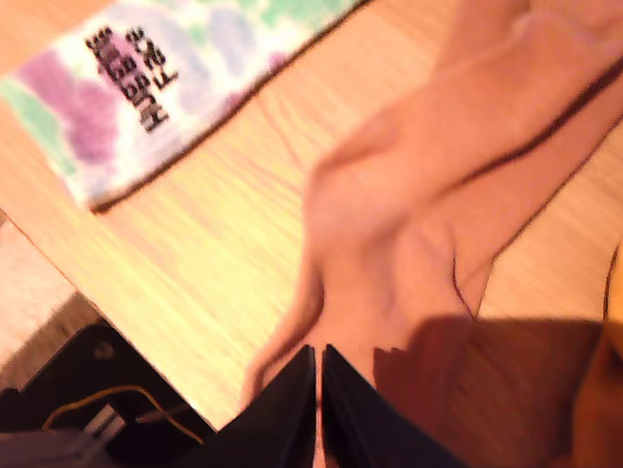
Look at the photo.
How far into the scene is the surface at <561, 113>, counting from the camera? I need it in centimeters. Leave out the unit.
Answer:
20.5
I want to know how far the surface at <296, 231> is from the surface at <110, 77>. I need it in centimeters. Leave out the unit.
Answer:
10.4
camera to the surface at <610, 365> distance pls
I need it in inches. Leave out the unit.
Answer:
7.5
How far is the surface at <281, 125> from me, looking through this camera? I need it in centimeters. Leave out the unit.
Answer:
23.6
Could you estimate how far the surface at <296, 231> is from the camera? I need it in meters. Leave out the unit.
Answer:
0.225
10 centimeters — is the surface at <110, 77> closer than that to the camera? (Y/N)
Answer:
N
